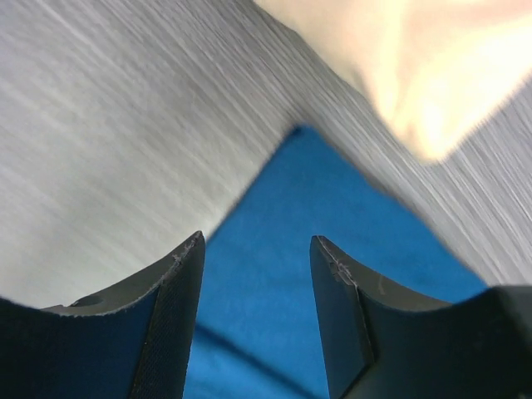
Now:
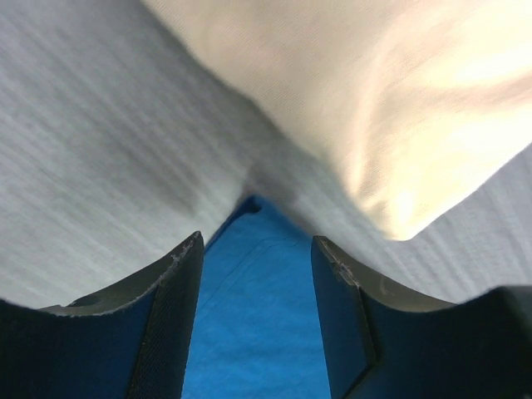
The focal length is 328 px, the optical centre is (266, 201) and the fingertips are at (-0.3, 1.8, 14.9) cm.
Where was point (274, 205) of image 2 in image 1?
[317, 133]
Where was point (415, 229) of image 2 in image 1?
[444, 148]
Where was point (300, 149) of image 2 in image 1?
[337, 74]
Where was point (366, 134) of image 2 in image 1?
[394, 53]
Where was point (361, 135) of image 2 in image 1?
[389, 54]
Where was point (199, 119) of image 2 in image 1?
[253, 57]
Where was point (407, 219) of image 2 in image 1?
[437, 138]
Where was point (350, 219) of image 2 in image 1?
[387, 145]
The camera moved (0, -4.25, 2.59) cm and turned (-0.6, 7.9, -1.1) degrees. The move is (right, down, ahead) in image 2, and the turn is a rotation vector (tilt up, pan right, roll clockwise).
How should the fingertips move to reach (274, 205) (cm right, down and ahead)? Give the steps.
Match in image 1: (317, 133)
Lens distortion: small
Without the rotation = (317, 133) rotated by (0.6, -7.9, 1.1) degrees = (273, 131)
Disparity in y = 131 - 205 = -74 px
Pixels from centre = 131 - 201 = -70 px
Depth = (focal length × move down - pixels from centre × move ahead) / disparity = (328 × (-4.25) - (-70) × 2.59) / (-74) = (-1394 - (-181.3)) / (-74) = -1212.7 / (-74) = 16.4 cm
Right of the camera = (x - centre x) × depth / focal length = (274 - 266) × 16.4 / 328 = 0.4 cm
Down from the camera = (y - centre y) × depth / focal length = (205 - 201) × 16.4 / 328 = 0.2 cm
Offset = (right, down, depth) - fingertips = (0.4, 0.2, 16.4) - (-0.3, 1.8, 14.9) = (0.7, -1.6, 1.5) cm
Is that point where the fingertips would close? no
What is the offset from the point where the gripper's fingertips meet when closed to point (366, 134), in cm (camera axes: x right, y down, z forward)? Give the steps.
Match in image 1: (394, 53)
Lens distortion: small
Without the rotation = (394, 53) rotated by (0.6, -7.9, 1.1) degrees = (347, 57)
Disparity in y = 57 - 134 = -77 px
Pixels from centre = 57 - 201 = -144 px
Depth = (focal length × move down - pixels from centre × move ahead) / disparity = (328 × (-4.25) - (-144) × 2.59) / (-77) = (-1394 - (-372.96)) / (-77) = -1021.04 / (-77) = 13.3 cm
Right of the camera = (x - centre x) × depth / focal length = (366 - 266) × 13.3 / 328 = 4.1 cm
Down from the camera = (y - centre y) × depth / focal length = (134 - 201) × 13.3 / 328 = -2.7 cm
Offset = (right, down, depth) - fingertips = (4.1, -2.7, 13.3) - (-0.3, 1.8, 14.9) = (4.4, -4.5, -1.6) cm
Is that point where the fingertips would close? no
